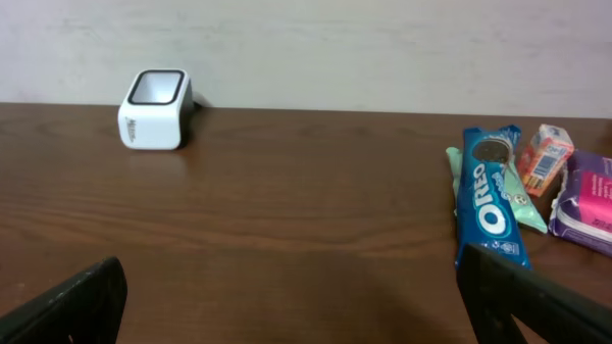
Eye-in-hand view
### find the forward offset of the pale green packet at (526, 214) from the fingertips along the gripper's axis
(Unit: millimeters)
213 mm ahead.

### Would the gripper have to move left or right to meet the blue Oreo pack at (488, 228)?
For the blue Oreo pack at (488, 228), it's right.

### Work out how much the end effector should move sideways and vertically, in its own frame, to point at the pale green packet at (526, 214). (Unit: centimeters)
Shift 25.0 cm right and 12.1 cm down.

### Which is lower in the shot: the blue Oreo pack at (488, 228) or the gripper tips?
In the shot, the gripper tips appear lower than the blue Oreo pack at (488, 228).

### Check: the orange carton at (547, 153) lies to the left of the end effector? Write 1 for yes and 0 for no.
0

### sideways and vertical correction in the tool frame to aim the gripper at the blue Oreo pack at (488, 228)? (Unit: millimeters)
Move 187 mm right and 112 mm down.

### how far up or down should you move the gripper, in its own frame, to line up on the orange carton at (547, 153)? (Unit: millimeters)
It's 79 mm down.

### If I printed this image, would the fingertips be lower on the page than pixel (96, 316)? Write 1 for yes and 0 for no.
0.

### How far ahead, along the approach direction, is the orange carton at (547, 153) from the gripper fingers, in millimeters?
275 mm from the fingertips.

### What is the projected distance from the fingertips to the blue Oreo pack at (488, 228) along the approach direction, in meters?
Estimated 0.178 m.

